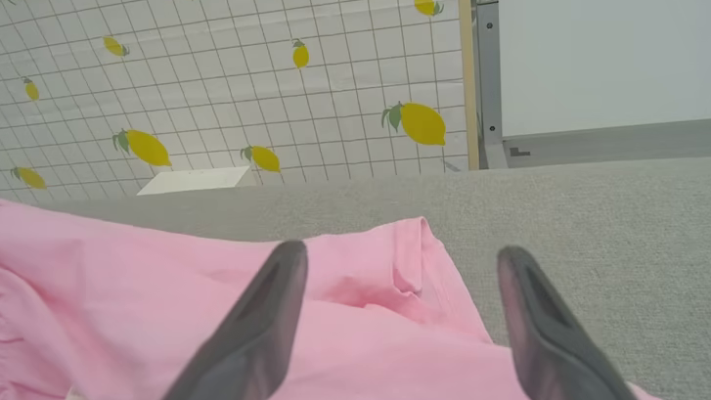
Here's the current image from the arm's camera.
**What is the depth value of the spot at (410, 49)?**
826 mm

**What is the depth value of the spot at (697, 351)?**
216 mm

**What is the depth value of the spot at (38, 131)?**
1081 mm

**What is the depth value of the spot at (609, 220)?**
314 mm

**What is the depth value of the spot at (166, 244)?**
286 mm

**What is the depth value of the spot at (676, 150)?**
985 mm

